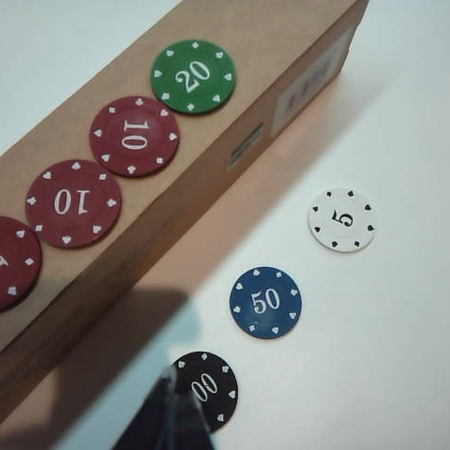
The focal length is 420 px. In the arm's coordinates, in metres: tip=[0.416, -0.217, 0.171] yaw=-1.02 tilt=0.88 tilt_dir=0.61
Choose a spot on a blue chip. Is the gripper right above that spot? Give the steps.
Blue chip: at (264, 295)
Going straight down, the gripper lands at: (211, 394)
Error right in the image ≈ 0.028 m
Error up in the image ≈ 0.050 m
Image right, in the arm's axes = (cos(yaw), sin(yaw)) = (cos(-1.02), sin(-1.02)) = (0.523, -0.852)
Image up, in the arm's axes = (-sin(yaw), cos(yaw)) = (0.852, 0.523)
Move = error right * image right + error up * image up = 0.028 * (0.523, -0.852) + 0.050 * (0.852, 0.523) = (0.057, 0.002) m
Target = tip + move = (0.416, -0.217) + (0.057, 0.002) = (0.473, -0.215) m
Distance to move = sqrt(0.057^2 + 0.002^2) = 0.057 m
Lined up (within 0.02 m)? 0.057 >= 0.02, so no
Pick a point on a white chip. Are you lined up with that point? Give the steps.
White chip: at (341, 217)
Going straight down, the gripper lands at: (211, 394)
Error right in the image ≈ 0.073 m
Error up in the image ≈ 0.095 m
Image right, in the arm's axes = (cos(yaw), sin(yaw)) = (cos(-1.02), sin(-1.02)) = (0.523, -0.852)
Image up, in the arm's axes = (-sin(yaw), cos(yaw)) = (0.852, 0.523)
Move = error right * image right + error up * image up = 0.073 * (0.523, -0.852) + 0.095 * (0.852, 0.523) = (0.119, -0.013) m
Target = tip + move = (0.416, -0.217) + (0.119, -0.013) = (0.535, -0.230) m
Distance to move = sqrt(0.119^2 + (-0.013)^2) = 0.120 m
Lined up (within 0.02 m)? 0.120 >= 0.02, so no
